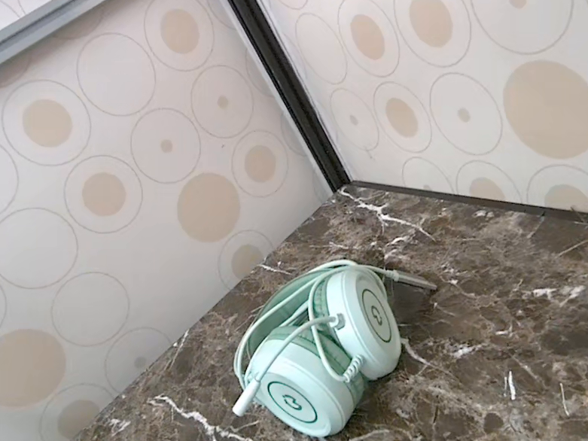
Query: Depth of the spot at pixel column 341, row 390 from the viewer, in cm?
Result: around 41.7 cm
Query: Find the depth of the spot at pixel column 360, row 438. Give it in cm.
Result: around 44.0 cm
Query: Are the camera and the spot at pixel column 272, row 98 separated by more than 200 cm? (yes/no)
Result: no
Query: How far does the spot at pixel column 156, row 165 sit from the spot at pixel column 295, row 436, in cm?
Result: around 45.4 cm
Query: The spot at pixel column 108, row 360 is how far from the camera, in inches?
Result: around 30.7 in
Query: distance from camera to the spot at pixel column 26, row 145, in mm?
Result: around 697 mm
